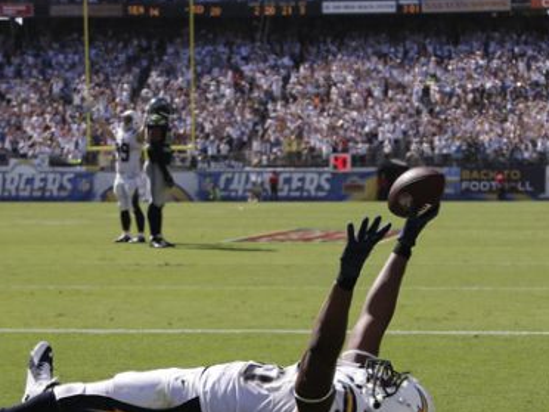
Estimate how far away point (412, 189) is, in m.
6.625
